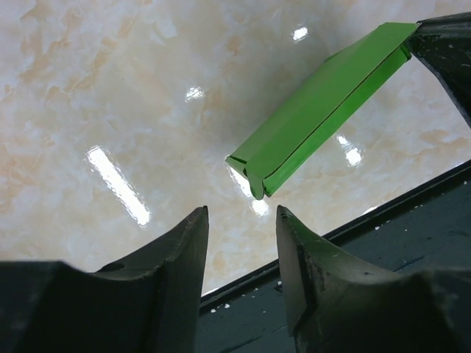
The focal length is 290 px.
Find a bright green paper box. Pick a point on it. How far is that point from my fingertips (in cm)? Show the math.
Where the fingertips would meet: pixel (241, 214), depth ≈ 14.9 cm
Bright green paper box: pixel (354, 73), depth ≈ 16.6 cm
Ahead = object depth − fingertip depth = 16.6 − 14.9 = 1.7 cm
Right of the fingertips ≈ 6.6 cm
Down from the fingertips ≈ -7.9 cm
Straight-line distance = √(ahead² + right² + down²) = √(1.7² + 6.6² + (-7.9)²) = 10.4 cm
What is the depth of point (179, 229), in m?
0.111
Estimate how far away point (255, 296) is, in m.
0.323
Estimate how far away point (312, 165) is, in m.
0.282
